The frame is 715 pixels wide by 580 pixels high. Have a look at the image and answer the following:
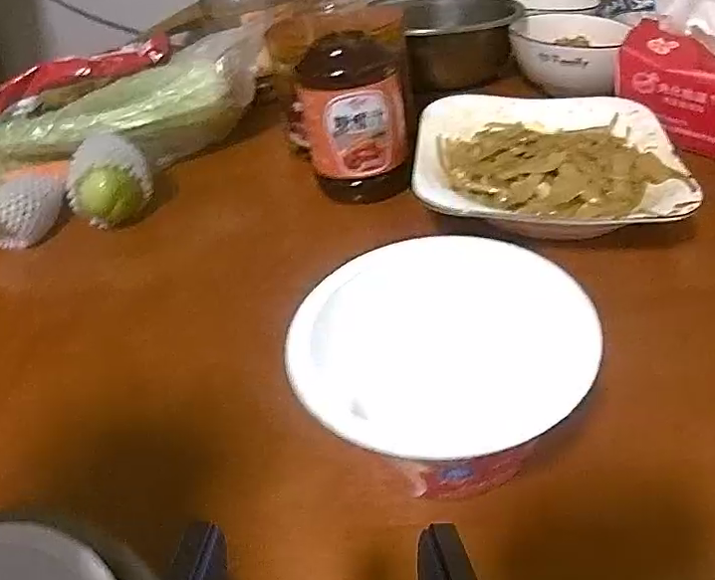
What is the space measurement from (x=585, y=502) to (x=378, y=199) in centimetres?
23.5

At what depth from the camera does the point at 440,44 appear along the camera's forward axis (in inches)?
18.68

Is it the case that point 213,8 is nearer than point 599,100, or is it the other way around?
point 599,100

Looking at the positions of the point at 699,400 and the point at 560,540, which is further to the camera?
the point at 699,400

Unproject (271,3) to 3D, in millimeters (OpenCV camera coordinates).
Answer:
(-74, -263, 511)

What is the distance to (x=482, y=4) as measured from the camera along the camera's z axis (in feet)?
1.817

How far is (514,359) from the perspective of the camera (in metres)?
0.211

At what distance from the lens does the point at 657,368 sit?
0.251 m

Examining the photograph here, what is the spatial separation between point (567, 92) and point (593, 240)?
0.619 ft

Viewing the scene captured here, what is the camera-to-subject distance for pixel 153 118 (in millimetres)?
434

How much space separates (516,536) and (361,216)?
0.226 metres

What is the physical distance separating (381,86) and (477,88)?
209 millimetres

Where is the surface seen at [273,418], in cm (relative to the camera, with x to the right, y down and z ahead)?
(-3.6, 5.5, 25.9)

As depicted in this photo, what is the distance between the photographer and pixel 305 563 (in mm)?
203

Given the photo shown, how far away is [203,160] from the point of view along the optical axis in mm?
477

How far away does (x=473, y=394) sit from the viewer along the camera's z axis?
197 millimetres

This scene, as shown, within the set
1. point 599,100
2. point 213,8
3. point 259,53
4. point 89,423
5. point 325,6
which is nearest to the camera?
point 89,423

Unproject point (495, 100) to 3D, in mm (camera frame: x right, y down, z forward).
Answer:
(98, -137, 417)

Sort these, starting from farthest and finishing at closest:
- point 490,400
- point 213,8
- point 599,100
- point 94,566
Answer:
point 213,8 > point 599,100 > point 490,400 > point 94,566

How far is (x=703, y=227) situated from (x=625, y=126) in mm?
93

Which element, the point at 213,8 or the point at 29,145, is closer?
the point at 29,145

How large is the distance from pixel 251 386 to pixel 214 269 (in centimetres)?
10.4

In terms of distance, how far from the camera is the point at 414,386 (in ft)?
0.667
